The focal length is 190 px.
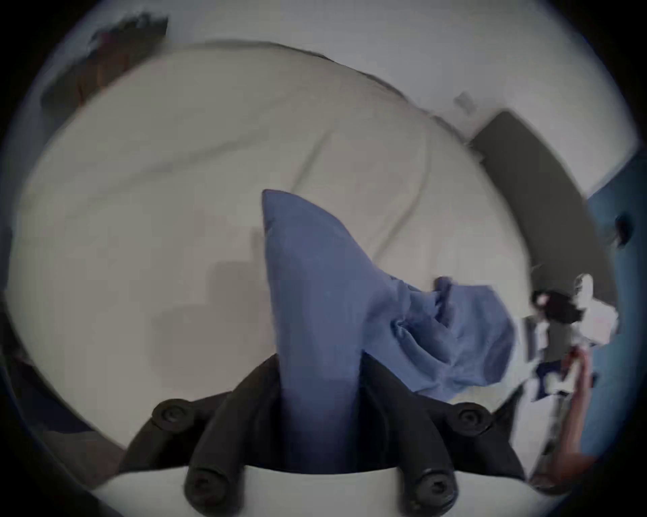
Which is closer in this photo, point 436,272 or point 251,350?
point 251,350

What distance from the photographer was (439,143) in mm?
600

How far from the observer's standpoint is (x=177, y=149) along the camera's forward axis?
20.3 centimetres

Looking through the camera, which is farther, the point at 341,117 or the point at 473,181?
the point at 473,181

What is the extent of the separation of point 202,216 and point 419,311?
27.5cm

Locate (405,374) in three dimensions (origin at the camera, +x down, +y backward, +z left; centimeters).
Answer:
(11.8, -16.1, -8.3)

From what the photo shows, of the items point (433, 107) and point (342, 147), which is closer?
point (342, 147)

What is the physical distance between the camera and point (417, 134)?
53.2 centimetres

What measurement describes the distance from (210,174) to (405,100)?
117.1 centimetres

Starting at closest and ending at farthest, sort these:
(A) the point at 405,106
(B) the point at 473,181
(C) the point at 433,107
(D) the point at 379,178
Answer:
1. (D) the point at 379,178
2. (B) the point at 473,181
3. (A) the point at 405,106
4. (C) the point at 433,107

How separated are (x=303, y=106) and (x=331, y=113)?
69 mm

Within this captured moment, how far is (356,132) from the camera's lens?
36.8 cm

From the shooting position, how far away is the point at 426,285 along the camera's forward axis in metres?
0.255

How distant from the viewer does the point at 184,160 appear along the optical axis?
0.662ft

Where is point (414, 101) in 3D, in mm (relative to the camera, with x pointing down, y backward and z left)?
(-1016, -865, -588)

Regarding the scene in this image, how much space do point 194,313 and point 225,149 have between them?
230mm

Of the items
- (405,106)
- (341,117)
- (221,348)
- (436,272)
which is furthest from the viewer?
(405,106)

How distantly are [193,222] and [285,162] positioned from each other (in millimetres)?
156

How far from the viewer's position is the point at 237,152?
23.6 centimetres

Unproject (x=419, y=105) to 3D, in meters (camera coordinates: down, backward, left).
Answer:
(-1.006, -0.877, -0.623)

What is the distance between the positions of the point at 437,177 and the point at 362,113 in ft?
0.901

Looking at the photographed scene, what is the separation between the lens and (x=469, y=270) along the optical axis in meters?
0.317

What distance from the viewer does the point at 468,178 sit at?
557 mm
